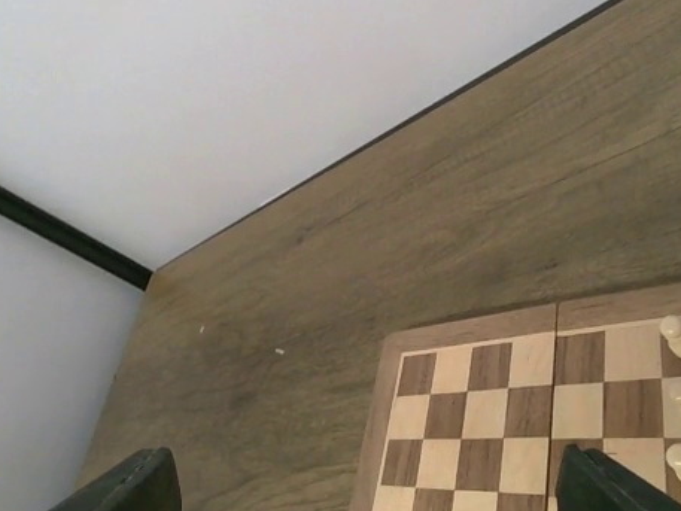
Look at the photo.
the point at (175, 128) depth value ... 735 mm.
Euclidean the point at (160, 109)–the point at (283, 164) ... 163 mm.
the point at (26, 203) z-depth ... 892 mm.
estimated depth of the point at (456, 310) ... 445 mm.
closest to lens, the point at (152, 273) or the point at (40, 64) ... The point at (40, 64).
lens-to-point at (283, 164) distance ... 760 mm.
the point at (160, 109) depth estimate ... 713 mm.
